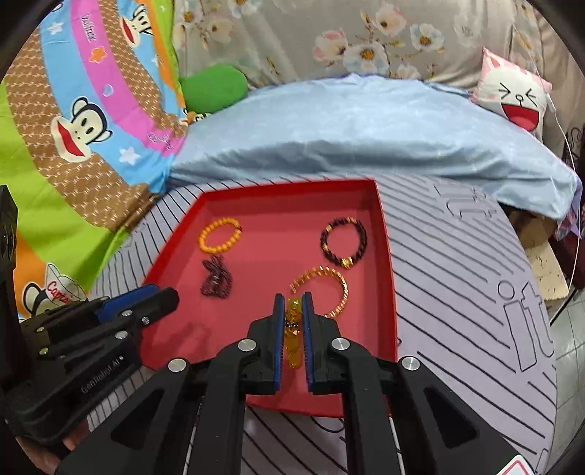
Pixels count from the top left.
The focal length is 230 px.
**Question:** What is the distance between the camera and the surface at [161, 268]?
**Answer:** 22.9 cm.

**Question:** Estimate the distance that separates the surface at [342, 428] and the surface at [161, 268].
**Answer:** 24.3 cm.

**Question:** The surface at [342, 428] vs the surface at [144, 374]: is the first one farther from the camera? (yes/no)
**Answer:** No.

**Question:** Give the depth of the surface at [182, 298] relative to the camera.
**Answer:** 24.0 cm.

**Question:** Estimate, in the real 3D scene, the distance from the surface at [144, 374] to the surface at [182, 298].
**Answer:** 10.6 cm.

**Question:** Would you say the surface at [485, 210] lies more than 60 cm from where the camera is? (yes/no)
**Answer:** No.

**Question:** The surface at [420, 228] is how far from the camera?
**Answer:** 24.5 cm.

